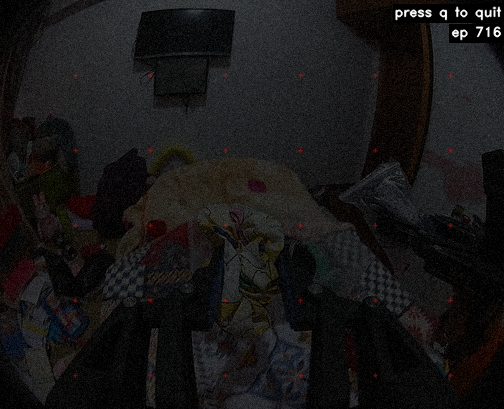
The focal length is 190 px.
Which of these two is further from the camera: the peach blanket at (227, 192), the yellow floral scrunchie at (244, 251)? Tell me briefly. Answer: Farther: the peach blanket
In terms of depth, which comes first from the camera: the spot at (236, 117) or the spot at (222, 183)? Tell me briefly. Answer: The spot at (222, 183), by the look of it.
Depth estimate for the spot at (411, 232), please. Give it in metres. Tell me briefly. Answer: 0.12 m, roughly.
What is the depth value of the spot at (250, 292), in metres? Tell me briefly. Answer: 0.10 m or so.
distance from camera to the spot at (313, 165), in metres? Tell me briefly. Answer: That's 1.99 m.
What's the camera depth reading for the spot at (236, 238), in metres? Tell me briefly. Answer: Looks like 0.12 m.
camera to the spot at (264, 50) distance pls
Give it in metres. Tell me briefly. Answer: That's 1.24 m.
